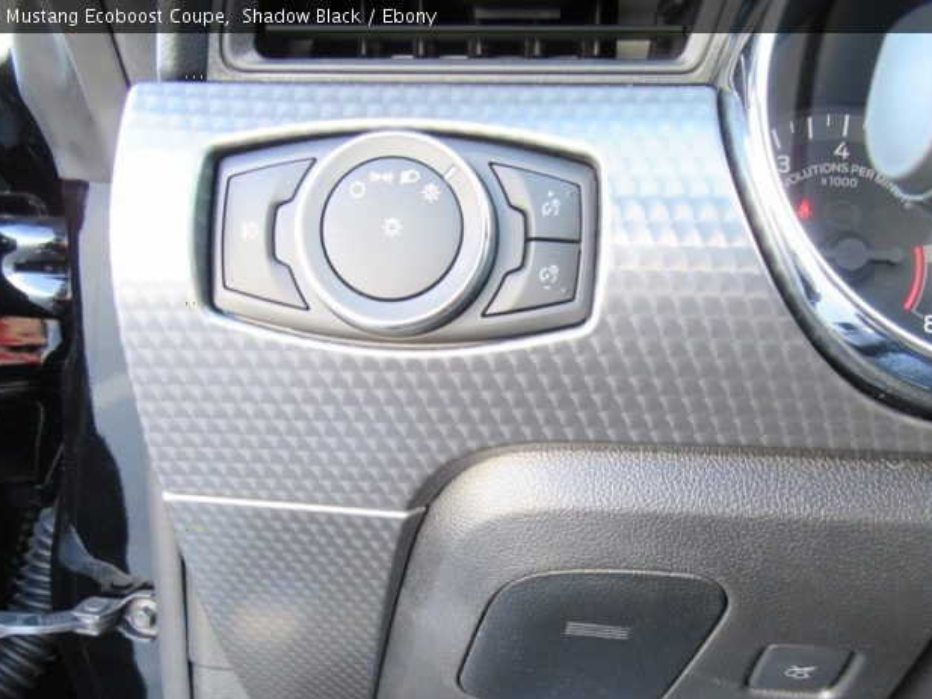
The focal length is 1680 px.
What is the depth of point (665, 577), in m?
0.53
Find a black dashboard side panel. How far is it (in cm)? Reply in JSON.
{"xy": [678, 524], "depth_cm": 51.0}
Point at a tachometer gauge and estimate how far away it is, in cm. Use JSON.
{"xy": [881, 233], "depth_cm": 47.8}
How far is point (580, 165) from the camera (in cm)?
47.3
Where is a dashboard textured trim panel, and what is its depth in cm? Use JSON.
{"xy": [462, 403], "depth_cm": 49.0}
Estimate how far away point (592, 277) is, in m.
0.47
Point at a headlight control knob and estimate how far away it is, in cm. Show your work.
Position in the image: (391, 233)
Endpoints: (277, 228), (494, 237)
Apparent size = √((494 - 277)² + (237 - 228)²) = 217 px
Actual size ≈ 6.1 cm
Distance = focal length · actual size / apparent size = 1680 · 6.1 / 217 = 47.2 cm
